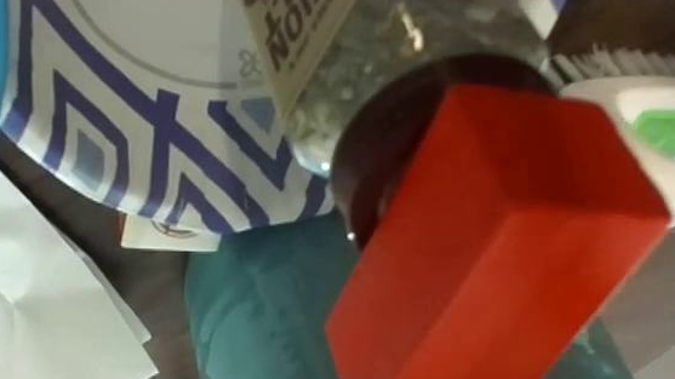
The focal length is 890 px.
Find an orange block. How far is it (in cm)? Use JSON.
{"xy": [525, 220], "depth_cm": 12.4}
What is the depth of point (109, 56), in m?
0.241
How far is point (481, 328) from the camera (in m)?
0.143
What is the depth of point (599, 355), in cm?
25.3
